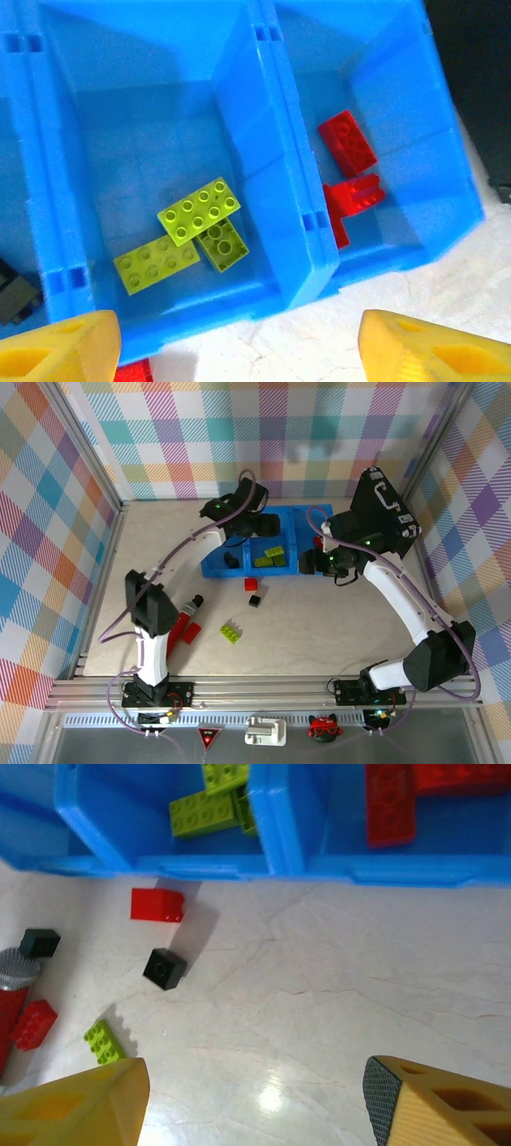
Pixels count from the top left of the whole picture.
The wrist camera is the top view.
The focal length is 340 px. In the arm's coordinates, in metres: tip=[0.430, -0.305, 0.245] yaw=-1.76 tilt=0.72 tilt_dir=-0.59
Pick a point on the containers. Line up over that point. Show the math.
Containers: pixel (46, 164)
Going straight down, the gripper lands at: (157, 290)
Error right in the image ≈ -0.073 m
Error up in the image ≈ 0.073 m
Image right, in the arm's axes = (cos(yaw), sin(yaw)) = (cos(-1.76), sin(-1.76)) = (-0.188, -0.982)
Image up, in the arm's axes = (-sin(yaw), cos(yaw)) = (0.982, -0.188)
Move = error right · image right + error up · image up = -0.073 · (-0.188, -0.982) + 0.073 · (0.982, -0.188) = (0.085, 0.058) m
Target = tip + move = (0.430, -0.305) + (0.085, 0.058) = (0.515, -0.247) m
Distance to move = √(0.085² + 0.058²) = 0.103 m
Lined up already (within 0.02 m)? 0.103 ≥ 0.02, so no
